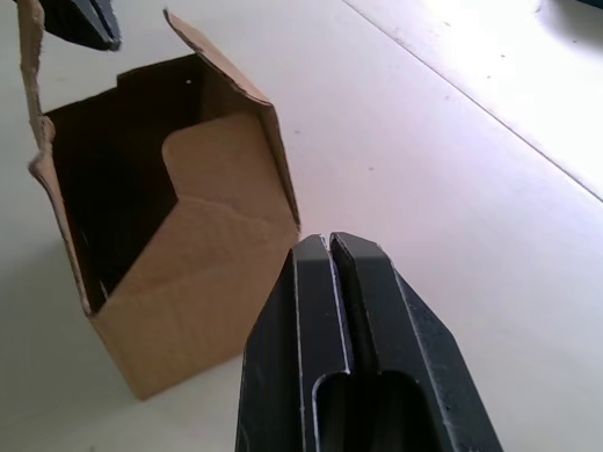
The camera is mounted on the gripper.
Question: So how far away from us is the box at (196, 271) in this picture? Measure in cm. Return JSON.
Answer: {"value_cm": 13.4}

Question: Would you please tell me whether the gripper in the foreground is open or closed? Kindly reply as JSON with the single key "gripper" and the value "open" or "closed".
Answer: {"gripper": "closed"}

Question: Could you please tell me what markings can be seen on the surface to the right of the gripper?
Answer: A thin dark diagonal line and a few small dark specks.

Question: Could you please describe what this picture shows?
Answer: An open brown cardboard box sits on a pale surface, with the dark jaws of a gripper in the foreground and another dark object partly visible at the top left.

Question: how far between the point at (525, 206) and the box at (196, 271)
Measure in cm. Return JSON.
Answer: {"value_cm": 17.4}

